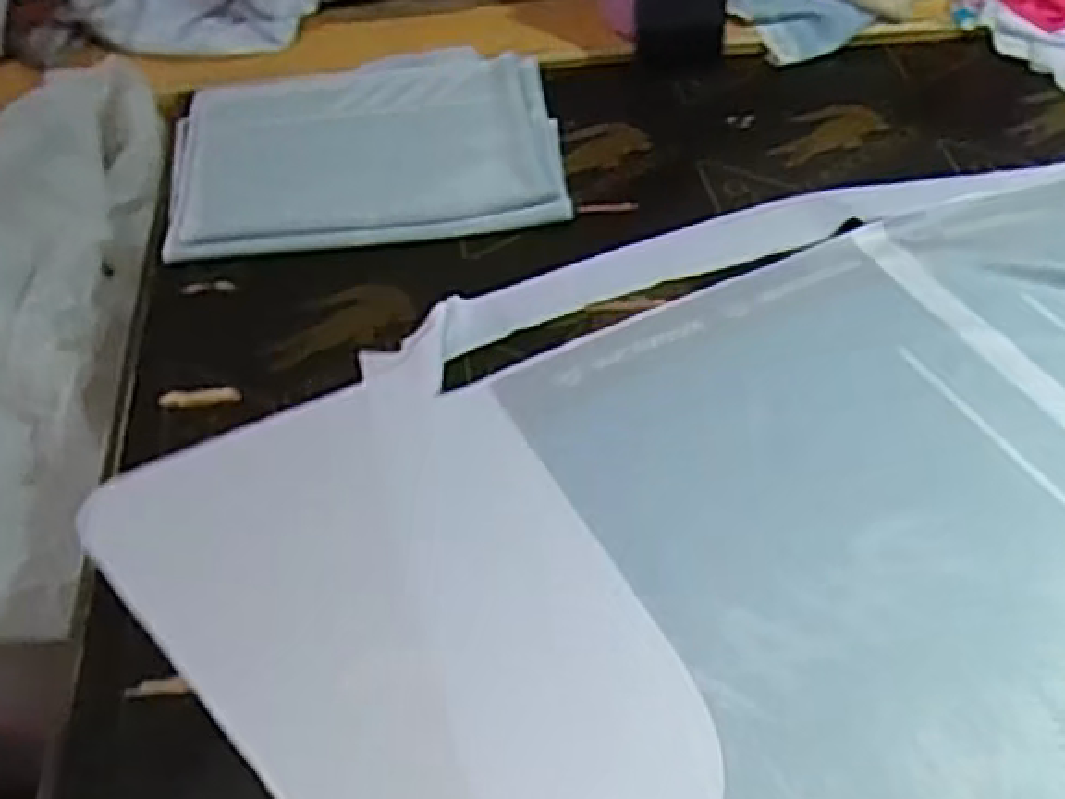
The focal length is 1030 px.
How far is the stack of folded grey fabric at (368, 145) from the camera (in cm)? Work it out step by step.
Edges: (171, 171), (560, 134)
Actual span: about 31.0 cm
Span in pixels = sqrt((560 - 171)^2 + (171 - 134)^2) = 391 px
Distance from the camera = focal length * actual span / span in pixels = 1030 * 31.0 / 391 = 81.7 cm
